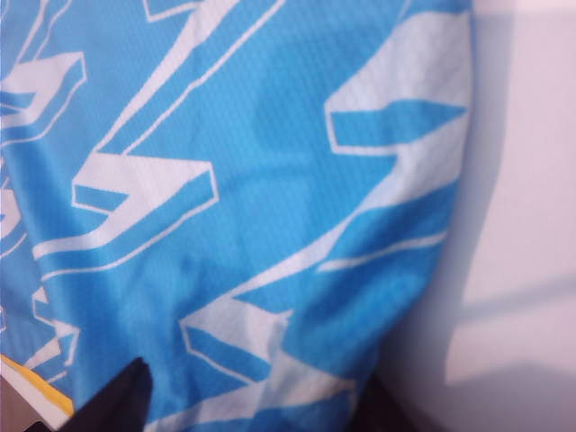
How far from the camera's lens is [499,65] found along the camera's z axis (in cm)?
7.8

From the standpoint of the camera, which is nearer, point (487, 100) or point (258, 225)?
point (487, 100)

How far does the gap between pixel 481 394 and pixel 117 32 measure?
0.154 metres

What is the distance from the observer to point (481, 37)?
0.261 feet

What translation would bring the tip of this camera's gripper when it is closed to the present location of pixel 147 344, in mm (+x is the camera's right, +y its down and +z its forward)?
(-43, 9, 50)

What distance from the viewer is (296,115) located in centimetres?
10.1

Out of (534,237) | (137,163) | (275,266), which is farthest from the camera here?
(137,163)

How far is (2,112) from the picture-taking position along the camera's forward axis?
0.660ft

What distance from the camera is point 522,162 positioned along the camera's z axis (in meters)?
0.077

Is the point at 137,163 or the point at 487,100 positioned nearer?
the point at 487,100

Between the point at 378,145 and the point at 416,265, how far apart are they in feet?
0.088

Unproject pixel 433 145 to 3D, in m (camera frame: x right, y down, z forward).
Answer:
(0.027, -0.014, 0.080)

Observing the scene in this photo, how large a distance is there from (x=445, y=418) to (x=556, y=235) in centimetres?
4.7

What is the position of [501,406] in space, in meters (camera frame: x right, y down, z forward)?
(0.043, 0.039, 0.084)

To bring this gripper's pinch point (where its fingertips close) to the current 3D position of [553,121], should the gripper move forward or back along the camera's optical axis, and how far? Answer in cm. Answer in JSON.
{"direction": "back", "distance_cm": 2.2}

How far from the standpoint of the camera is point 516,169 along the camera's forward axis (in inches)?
3.07

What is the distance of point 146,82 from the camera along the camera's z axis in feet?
0.456

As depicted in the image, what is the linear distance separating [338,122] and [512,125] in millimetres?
36

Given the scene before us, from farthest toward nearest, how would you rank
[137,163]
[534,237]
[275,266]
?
[137,163] → [275,266] → [534,237]

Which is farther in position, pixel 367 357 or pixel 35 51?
pixel 35 51

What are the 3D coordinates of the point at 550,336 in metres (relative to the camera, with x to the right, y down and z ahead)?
(0.049, 0.023, 0.078)

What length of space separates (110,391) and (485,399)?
0.253ft

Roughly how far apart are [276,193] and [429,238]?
0.040 m

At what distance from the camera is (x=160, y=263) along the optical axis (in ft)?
0.466

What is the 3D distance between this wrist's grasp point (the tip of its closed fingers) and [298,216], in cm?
3.9

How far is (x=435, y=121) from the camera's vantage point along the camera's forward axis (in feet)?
0.261

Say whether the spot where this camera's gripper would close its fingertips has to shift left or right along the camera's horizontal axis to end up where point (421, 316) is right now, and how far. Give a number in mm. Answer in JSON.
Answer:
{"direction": "right", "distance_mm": 38}
